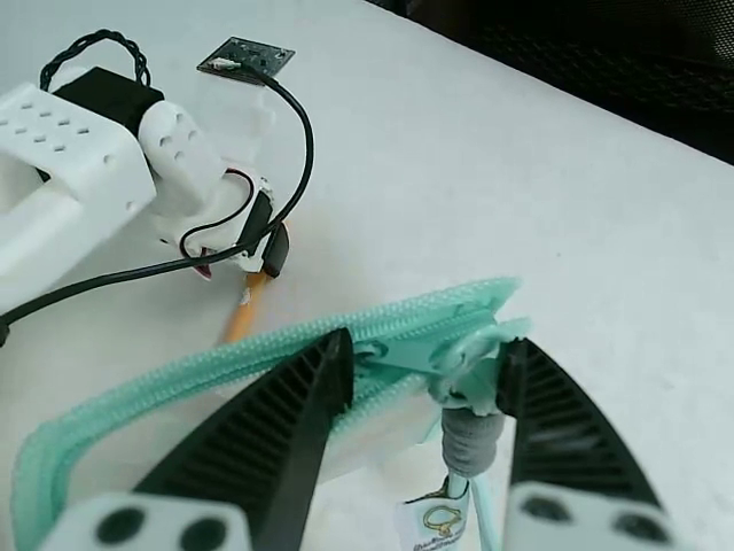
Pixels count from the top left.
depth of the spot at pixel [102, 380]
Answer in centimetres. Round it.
32 cm

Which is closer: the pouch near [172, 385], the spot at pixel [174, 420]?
The pouch near [172, 385]

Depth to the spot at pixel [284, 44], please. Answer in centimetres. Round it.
43 cm

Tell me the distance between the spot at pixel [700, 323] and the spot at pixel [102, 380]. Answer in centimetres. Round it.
38 cm

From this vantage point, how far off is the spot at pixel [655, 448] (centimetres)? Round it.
31 cm

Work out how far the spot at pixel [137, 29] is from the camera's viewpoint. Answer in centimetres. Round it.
43 cm

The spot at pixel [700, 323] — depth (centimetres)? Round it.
33 cm

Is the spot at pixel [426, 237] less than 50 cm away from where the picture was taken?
Yes

